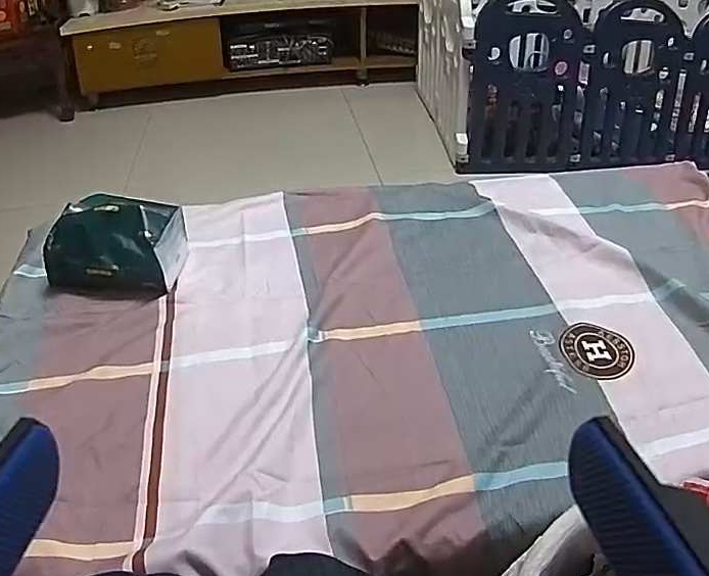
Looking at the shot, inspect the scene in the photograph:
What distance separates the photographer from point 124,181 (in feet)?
6.455

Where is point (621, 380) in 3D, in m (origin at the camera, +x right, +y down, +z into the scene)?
(0.267, 0.094, 0.583)

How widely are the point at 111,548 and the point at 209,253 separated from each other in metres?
0.408

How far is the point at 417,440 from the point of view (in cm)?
53.3

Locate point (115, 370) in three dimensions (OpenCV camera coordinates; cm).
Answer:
(-23.8, 8.5, 59.7)

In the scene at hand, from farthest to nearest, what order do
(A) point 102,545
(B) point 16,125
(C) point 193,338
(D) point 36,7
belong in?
(B) point 16,125
(D) point 36,7
(C) point 193,338
(A) point 102,545

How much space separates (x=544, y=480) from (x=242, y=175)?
1663 millimetres

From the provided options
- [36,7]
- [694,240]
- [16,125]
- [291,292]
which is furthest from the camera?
[16,125]

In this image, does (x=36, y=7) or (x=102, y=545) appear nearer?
(x=102, y=545)

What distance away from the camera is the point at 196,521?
1.460ft

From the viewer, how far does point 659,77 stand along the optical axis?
5.836 feet

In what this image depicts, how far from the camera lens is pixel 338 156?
6.816 ft

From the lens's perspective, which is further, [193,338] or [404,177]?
[404,177]

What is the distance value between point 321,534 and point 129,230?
405 millimetres

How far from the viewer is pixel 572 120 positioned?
1863 mm

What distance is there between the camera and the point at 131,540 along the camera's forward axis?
44.3cm

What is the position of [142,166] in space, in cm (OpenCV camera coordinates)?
(-72.9, -41.4, 205.2)

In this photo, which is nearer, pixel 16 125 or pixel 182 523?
pixel 182 523

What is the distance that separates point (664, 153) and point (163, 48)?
1.948m

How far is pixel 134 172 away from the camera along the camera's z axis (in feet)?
6.637

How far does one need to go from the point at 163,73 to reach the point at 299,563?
2383mm

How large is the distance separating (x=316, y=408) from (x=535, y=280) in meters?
0.312

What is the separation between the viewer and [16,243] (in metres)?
1.700
